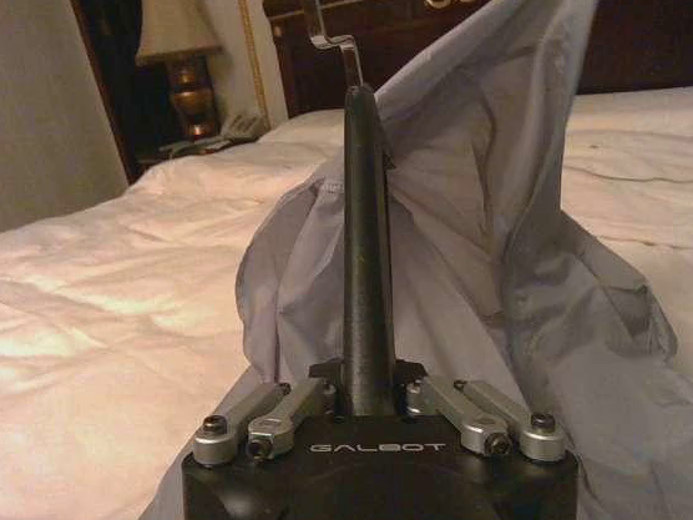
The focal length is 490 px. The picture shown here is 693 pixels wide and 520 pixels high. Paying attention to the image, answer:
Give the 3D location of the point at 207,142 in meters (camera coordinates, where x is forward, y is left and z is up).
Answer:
(2.473, 0.705, 0.594)

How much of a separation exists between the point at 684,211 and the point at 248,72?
229.7 centimetres

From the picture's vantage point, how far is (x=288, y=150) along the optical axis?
164.6 centimetres

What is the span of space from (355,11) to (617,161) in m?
1.460

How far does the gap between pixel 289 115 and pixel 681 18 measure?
1.622 meters

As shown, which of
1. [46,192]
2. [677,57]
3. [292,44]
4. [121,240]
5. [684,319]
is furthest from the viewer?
[46,192]

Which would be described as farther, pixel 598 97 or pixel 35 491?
pixel 598 97

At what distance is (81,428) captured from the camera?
0.519m

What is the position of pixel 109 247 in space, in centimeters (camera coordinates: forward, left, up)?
(111.2, 54.5, 2.9)

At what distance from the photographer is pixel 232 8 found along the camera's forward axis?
8.150ft

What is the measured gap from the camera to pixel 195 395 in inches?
21.95

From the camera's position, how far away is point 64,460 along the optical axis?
487 mm

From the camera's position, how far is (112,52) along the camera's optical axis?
3.335m

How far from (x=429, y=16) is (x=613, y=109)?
2.790 ft

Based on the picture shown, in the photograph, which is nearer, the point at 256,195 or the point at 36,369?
the point at 36,369

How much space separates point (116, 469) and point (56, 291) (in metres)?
0.566

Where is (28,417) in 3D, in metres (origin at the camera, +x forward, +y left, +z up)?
(0.540, 0.359, -0.177)

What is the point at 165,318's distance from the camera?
2.420ft

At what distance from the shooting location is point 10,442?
0.511m

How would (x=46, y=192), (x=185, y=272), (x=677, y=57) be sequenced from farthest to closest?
(x=46, y=192), (x=677, y=57), (x=185, y=272)

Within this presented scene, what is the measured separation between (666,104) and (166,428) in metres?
1.450

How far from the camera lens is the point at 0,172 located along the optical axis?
3045mm

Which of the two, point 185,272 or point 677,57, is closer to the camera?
point 185,272
